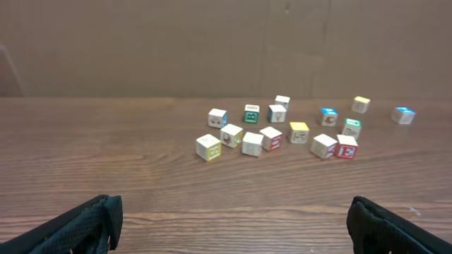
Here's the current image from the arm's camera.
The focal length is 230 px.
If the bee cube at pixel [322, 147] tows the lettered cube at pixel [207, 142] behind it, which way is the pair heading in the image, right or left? right
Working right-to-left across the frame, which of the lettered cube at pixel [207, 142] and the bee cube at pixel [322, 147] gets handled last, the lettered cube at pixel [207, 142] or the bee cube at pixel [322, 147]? the lettered cube
